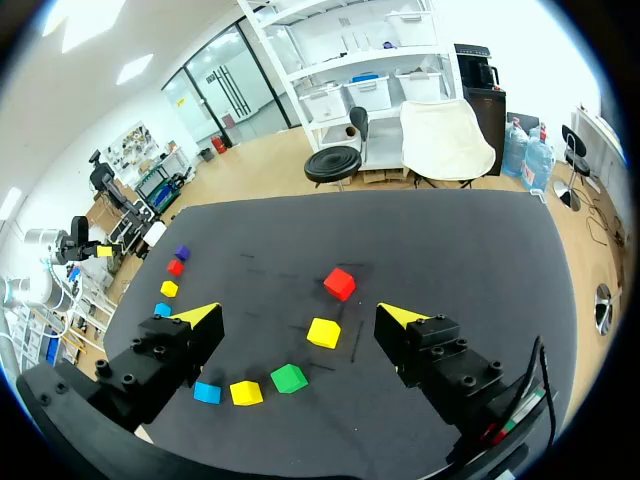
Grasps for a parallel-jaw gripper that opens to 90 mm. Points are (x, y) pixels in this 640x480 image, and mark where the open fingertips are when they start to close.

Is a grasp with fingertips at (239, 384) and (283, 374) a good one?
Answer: No

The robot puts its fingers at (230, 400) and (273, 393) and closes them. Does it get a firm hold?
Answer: Yes

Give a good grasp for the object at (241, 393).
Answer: [[244, 374], [259, 414]]

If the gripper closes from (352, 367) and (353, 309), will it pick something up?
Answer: No

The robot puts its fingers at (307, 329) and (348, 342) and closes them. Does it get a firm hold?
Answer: Yes

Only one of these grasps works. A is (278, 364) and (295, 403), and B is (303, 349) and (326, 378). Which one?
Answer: A

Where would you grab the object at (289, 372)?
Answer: [[283, 365], [305, 394]]

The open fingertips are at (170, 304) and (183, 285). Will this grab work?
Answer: No

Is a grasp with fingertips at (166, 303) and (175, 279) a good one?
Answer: Yes

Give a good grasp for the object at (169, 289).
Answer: [[166, 300], [177, 281]]

